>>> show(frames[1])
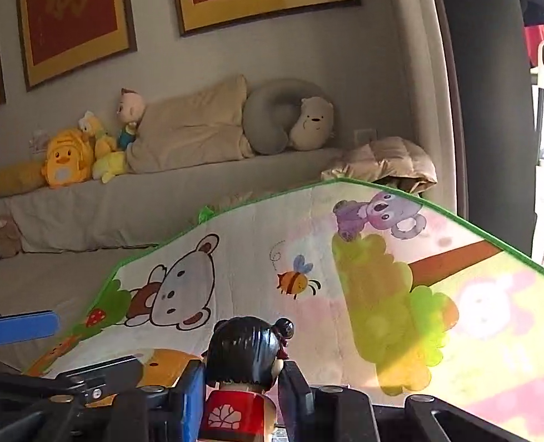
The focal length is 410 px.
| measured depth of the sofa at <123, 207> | 1.5 m |
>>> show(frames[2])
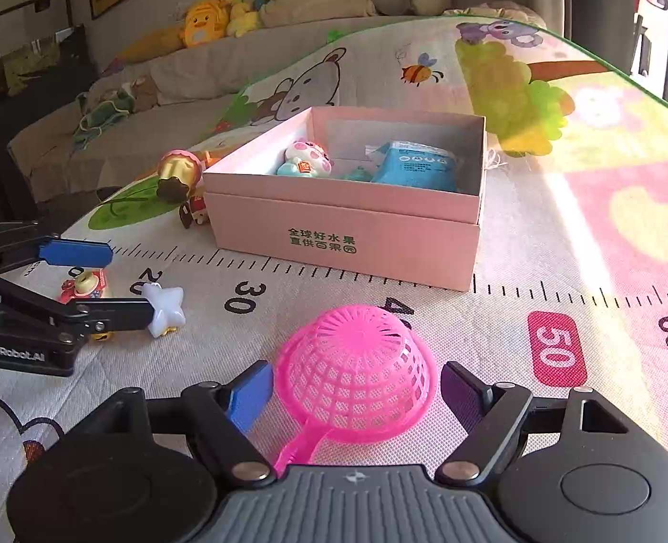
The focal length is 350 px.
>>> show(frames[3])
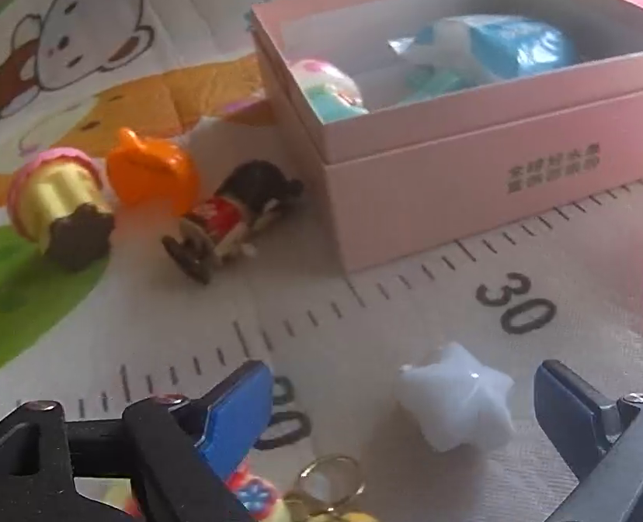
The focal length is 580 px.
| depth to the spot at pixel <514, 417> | 0.2 m |
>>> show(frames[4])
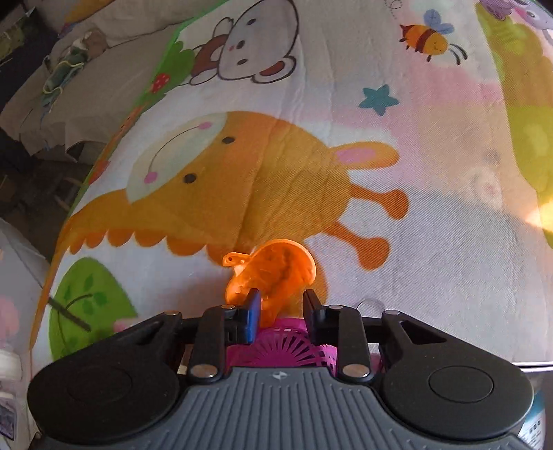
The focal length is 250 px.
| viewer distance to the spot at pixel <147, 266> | 0.2 m |
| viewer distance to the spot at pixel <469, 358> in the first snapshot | 0.4 m |
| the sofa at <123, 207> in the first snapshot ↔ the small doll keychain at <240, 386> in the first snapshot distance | 1.5 m |
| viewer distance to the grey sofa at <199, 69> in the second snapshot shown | 1.4 m |
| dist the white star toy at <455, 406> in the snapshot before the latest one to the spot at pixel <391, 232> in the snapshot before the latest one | 0.1 m |
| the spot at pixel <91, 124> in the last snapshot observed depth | 0.6 m |
